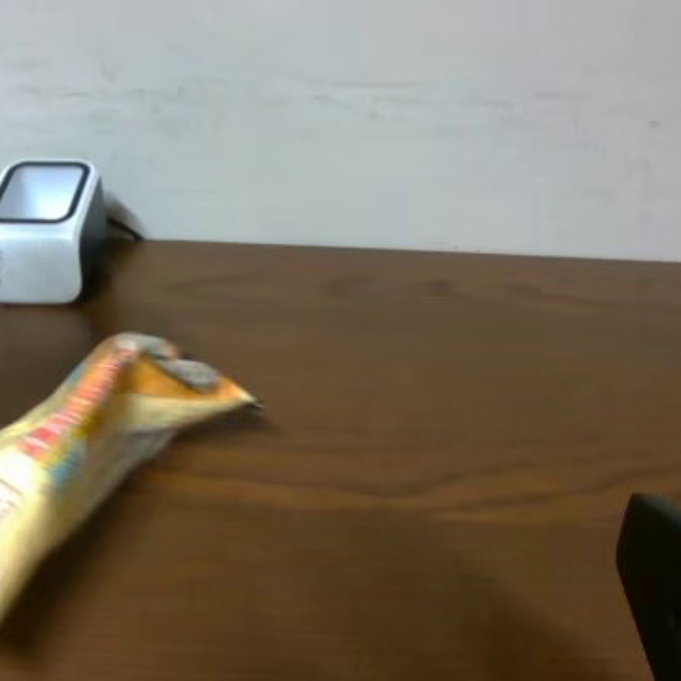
Q: Hey, is the white barcode scanner at (40, 226) within 100cm of your fingertips right now? Yes or no?
A: yes
Q: Could you work out how far sideways the hand has to go to line up with the yellow snack bag at (31, 473)? [centimeters]
A: left by 10.6
Q: If the gripper moves 30cm in the direction it points, is it still short of the yellow snack bag at (31, 473), or not? Yes or no?
A: no
